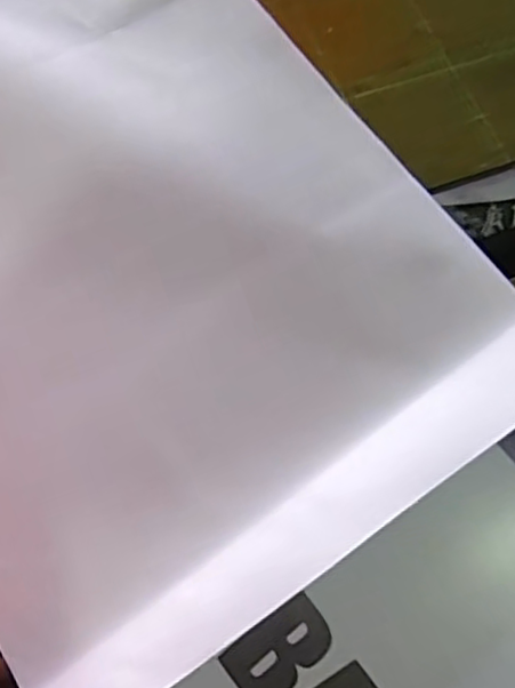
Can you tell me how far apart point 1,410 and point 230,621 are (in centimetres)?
20.0

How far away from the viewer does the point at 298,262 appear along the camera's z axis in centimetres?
53.2

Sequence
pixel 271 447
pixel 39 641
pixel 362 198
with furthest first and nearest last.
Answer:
pixel 362 198
pixel 271 447
pixel 39 641

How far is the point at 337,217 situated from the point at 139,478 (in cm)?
24.6

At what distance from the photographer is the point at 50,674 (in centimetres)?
42.6

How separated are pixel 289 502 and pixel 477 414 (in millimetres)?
136

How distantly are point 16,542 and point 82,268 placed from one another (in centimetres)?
19.5

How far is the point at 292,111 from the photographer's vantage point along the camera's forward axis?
1.899ft

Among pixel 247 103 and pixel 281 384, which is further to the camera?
pixel 247 103

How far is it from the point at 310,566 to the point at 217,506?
0.228 ft

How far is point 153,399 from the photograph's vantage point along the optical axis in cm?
49.9

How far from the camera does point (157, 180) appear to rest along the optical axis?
1.738 ft

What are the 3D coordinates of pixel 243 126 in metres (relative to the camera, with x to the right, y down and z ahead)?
(-0.013, -0.177, 0.562)

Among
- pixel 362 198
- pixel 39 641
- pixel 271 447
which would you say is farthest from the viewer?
pixel 362 198

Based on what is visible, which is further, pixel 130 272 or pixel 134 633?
pixel 130 272

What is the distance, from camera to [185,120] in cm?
55.0

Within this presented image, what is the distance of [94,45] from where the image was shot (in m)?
0.547

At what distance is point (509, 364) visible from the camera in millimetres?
522

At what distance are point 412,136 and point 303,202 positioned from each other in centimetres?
11.9

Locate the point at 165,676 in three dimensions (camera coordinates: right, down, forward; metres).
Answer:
(-0.057, 0.193, 0.425)

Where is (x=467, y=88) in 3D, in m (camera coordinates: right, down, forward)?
(0.173, -0.218, 0.618)

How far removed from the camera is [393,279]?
1.779ft

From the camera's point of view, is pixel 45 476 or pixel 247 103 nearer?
pixel 45 476
